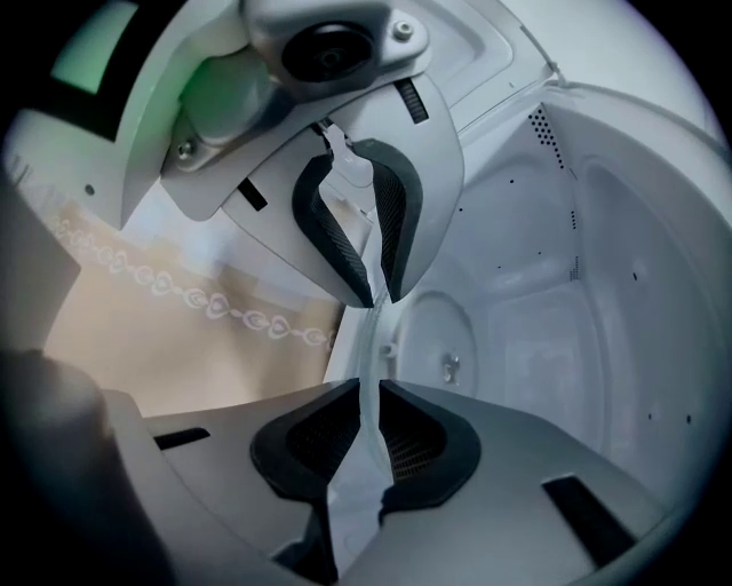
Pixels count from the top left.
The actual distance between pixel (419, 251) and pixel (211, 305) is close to fifteen centimetres.
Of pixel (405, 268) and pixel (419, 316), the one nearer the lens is pixel (405, 268).
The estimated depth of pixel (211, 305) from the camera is ten centimetres.
